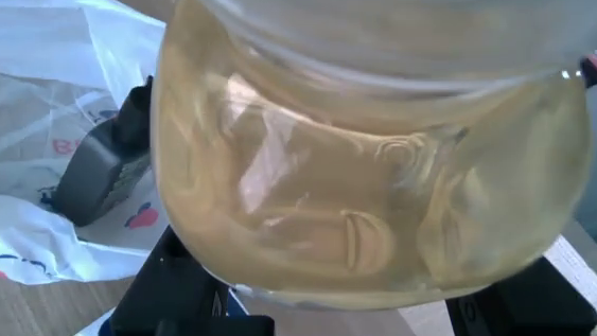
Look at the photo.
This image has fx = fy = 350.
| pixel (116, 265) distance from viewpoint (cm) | 26.2 |
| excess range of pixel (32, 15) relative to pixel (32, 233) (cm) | 7.1 |
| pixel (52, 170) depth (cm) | 32.0 |
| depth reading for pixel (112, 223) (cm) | 32.1 |
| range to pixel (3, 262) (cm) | 22.5 |
